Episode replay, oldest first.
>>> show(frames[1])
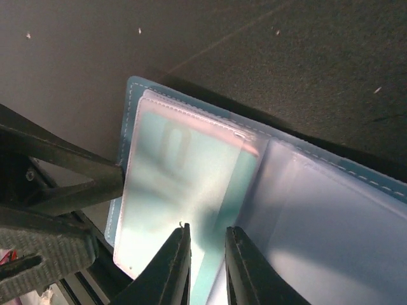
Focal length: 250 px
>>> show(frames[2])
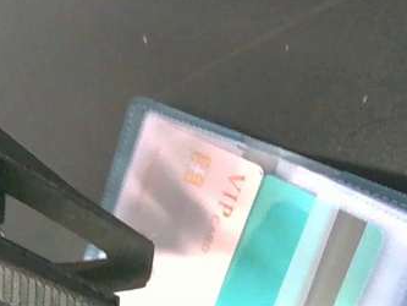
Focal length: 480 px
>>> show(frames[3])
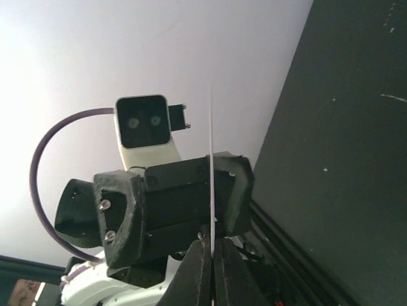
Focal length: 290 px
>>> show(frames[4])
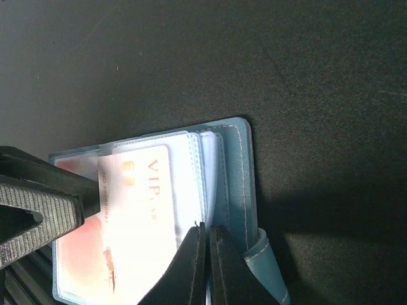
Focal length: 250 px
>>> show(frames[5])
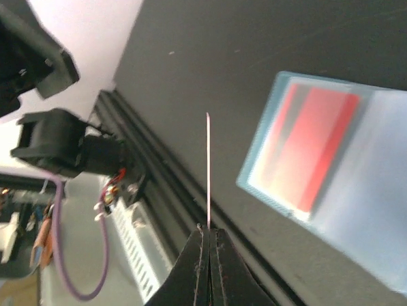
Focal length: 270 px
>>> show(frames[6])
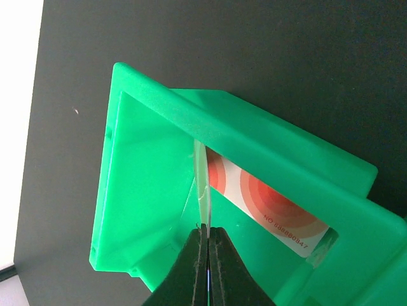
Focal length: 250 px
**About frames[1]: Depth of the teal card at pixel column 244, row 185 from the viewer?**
Approx. 91 millimeters

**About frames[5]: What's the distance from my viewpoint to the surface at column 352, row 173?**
Approx. 160 millimeters

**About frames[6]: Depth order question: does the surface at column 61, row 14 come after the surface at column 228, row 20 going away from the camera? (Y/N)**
Y

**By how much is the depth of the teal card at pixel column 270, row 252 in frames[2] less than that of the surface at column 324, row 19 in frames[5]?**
62 millimeters

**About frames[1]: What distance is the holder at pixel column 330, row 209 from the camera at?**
Approx. 77 millimeters

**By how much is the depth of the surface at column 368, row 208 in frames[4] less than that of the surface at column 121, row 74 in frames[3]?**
570 millimeters

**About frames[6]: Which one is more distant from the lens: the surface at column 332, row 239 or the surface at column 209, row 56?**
The surface at column 209, row 56

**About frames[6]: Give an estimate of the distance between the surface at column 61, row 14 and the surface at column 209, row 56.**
Approx. 244 millimeters

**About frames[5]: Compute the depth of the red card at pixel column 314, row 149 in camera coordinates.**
Approx. 185 millimeters

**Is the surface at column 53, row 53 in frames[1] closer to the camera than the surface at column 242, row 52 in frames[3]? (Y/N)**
Y

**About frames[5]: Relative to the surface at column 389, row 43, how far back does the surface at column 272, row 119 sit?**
Approx. 48 millimeters

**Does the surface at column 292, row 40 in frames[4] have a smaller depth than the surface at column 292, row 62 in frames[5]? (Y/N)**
Y

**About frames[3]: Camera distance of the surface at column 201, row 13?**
Approx. 647 millimeters

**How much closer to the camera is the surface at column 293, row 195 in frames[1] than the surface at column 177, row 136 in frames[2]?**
102 millimeters

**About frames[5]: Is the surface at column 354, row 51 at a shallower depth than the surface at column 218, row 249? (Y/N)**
N

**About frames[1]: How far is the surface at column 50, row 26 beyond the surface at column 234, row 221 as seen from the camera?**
Approx. 100 millimeters

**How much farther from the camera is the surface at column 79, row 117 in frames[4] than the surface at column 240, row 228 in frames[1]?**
83 millimeters

